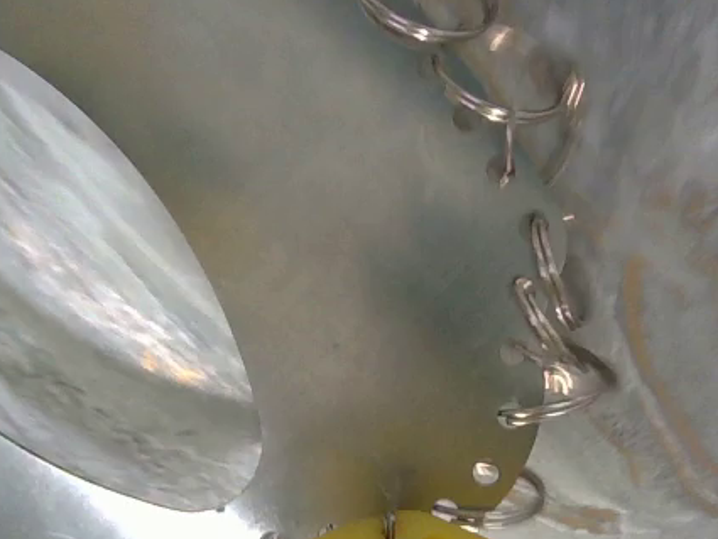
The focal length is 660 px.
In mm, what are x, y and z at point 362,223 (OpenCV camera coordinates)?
(1, -8, 118)

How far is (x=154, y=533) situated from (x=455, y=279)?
0.265ft

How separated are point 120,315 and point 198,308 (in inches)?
0.63

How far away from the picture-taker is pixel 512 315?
0.384 ft

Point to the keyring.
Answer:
[511, 114]

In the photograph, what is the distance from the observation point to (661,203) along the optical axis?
11.4cm

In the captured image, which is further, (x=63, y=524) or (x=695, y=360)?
(x=63, y=524)

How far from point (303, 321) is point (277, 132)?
3.4cm

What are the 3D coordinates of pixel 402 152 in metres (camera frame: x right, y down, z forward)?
(0.008, -0.020, 0.116)

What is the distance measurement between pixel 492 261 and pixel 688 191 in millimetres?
36

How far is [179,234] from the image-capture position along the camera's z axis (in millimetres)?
126

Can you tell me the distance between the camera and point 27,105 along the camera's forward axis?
0.126 meters

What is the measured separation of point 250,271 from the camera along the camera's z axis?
0.123 meters

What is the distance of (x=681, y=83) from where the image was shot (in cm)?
11.1

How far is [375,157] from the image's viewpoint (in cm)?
11.6

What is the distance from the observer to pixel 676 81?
0.111m
